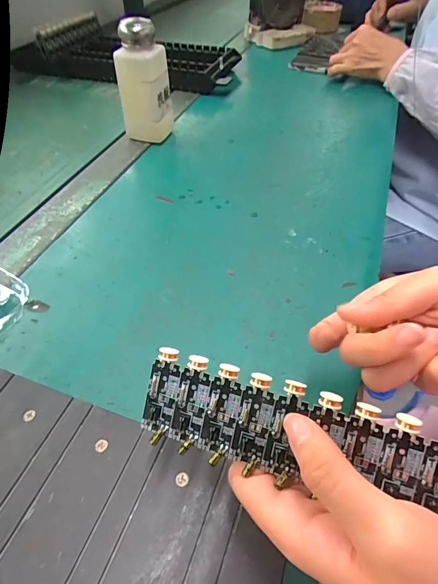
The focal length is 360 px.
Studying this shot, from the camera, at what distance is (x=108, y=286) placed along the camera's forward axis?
0.314 m

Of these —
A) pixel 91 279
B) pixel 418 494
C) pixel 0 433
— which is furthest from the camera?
pixel 91 279

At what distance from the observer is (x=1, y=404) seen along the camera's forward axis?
0.230m

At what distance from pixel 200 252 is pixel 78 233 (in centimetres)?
12.7

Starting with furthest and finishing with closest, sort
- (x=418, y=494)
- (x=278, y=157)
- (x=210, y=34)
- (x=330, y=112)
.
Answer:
(x=210, y=34) → (x=330, y=112) → (x=278, y=157) → (x=418, y=494)

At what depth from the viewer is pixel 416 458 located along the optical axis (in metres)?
0.148

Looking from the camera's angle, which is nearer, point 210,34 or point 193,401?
point 193,401

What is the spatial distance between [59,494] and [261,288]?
208 mm

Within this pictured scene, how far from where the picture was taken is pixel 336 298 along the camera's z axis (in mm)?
306

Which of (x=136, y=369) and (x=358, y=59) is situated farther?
(x=358, y=59)

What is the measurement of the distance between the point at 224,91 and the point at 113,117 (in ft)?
0.595

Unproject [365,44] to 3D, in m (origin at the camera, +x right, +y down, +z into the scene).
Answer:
(0.233, -0.394, 0.567)

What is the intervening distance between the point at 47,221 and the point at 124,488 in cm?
28.2

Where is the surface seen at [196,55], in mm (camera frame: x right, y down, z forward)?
(-38, -396, 597)

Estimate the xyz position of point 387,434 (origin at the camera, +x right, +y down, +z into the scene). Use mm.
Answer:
(72, 60, 151)

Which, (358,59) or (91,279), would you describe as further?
(358,59)

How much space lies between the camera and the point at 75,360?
26.8 centimetres

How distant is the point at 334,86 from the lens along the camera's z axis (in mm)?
610

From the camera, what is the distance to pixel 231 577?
0.564 feet

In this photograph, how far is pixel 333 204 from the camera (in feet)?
1.277

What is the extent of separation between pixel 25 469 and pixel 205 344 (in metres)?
0.138

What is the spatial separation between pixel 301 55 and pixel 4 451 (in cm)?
75.9

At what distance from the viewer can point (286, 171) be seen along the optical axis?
17.05 inches
